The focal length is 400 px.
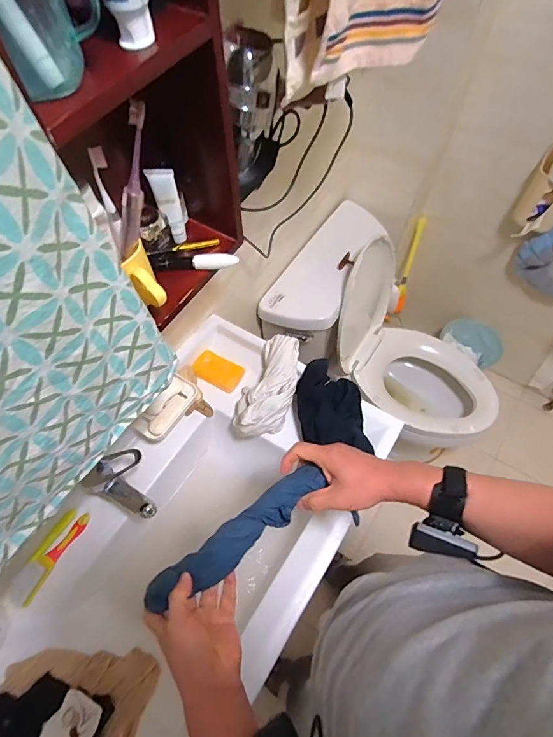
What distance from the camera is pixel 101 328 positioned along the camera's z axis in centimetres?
38.8

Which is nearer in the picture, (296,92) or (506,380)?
(296,92)

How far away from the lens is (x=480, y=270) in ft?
4.856

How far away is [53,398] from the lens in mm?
370

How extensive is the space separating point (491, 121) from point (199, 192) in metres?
0.905

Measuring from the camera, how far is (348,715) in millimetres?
371

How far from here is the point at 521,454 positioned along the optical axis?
1.606m

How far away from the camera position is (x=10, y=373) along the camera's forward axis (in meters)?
0.320

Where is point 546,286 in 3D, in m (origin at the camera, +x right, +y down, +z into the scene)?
(0.856, -0.255, 1.309)

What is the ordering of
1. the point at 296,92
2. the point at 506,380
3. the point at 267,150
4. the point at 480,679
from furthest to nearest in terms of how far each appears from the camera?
the point at 506,380, the point at 267,150, the point at 296,92, the point at 480,679

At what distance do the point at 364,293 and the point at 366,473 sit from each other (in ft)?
2.837

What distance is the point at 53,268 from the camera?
1.010 feet

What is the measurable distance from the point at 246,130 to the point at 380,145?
2.208 feet

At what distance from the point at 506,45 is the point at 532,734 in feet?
4.012

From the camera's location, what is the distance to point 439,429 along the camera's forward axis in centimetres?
125.9

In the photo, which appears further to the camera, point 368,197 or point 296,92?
point 368,197

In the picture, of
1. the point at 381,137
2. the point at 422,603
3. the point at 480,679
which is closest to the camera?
the point at 480,679

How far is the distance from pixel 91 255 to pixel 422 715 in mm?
454

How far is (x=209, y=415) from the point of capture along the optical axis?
0.820 m

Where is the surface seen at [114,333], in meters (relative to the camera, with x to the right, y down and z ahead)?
(-0.166, -0.035, 0.411)

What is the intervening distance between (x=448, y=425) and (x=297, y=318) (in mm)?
588

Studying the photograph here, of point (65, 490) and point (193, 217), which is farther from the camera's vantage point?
point (193, 217)

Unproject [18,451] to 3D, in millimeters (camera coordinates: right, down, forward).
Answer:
(-244, 80, 371)
